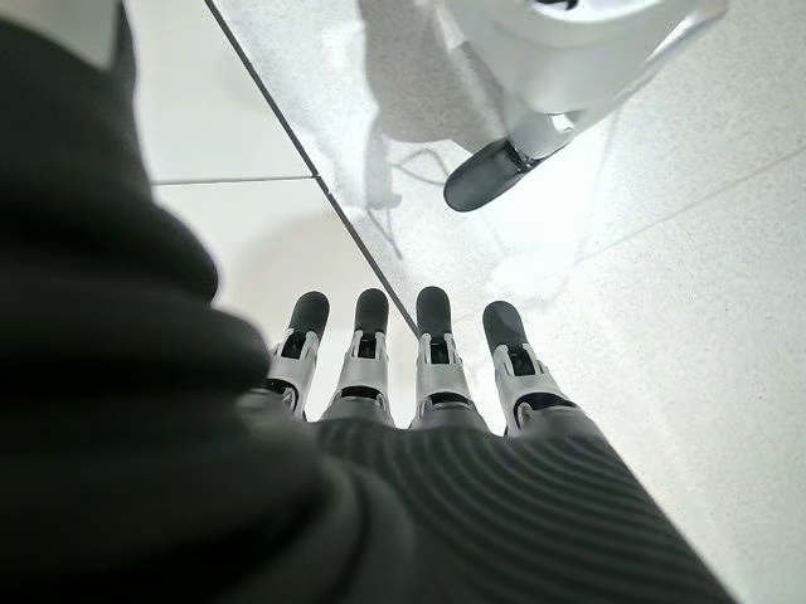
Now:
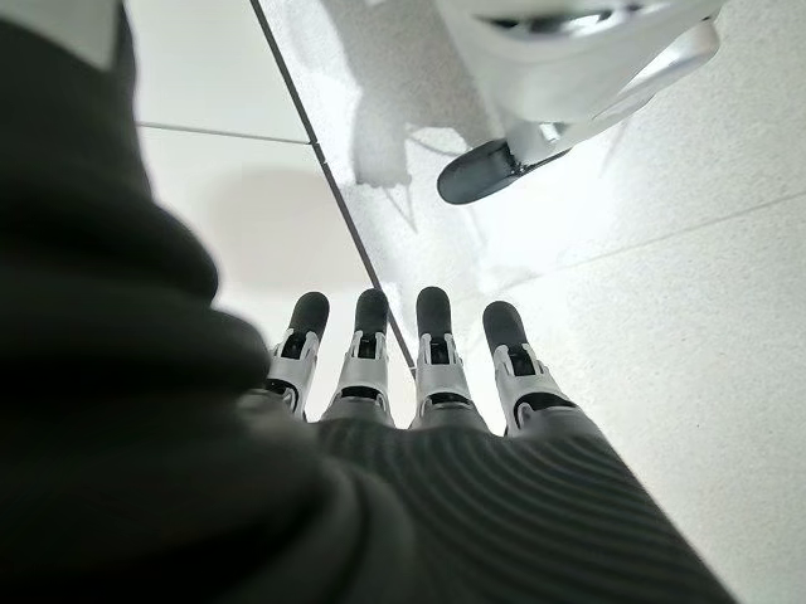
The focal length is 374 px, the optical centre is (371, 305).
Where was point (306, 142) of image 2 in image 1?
[308, 176]
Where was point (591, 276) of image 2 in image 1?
[618, 260]
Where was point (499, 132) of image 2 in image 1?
[498, 133]
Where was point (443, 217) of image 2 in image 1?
[456, 226]
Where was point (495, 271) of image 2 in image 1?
[518, 271]
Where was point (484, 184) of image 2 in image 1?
[491, 186]
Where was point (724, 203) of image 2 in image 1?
[742, 163]
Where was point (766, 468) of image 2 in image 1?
out of view
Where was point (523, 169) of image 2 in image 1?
[529, 164]
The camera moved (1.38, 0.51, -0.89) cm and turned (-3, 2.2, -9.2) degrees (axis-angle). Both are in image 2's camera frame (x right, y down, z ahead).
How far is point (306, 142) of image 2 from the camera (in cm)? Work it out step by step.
Match in image 1: (308, 176)
Lens distortion: small
Without the rotation = (308, 176) rotated by (3, -2.2, 9.2) degrees = (315, 143)
Disparity in x = 315 - 306 = 9 px, too small to triangulate
Depth by eye: about 46.8 cm
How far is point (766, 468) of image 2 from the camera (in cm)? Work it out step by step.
Match in image 1: out of view, so can't triangulate
Depth by eye: about 54.0 cm
